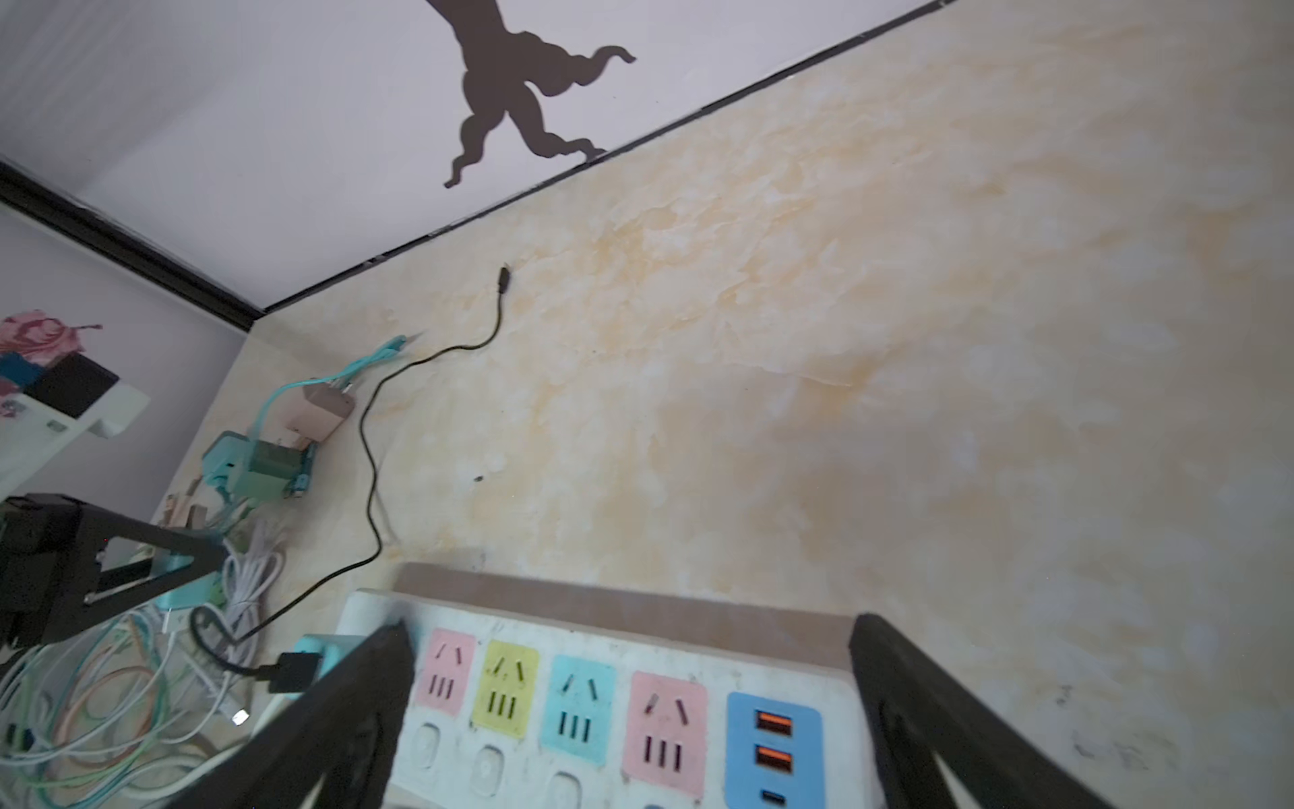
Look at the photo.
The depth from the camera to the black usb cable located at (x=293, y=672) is 20.9 centimetres.
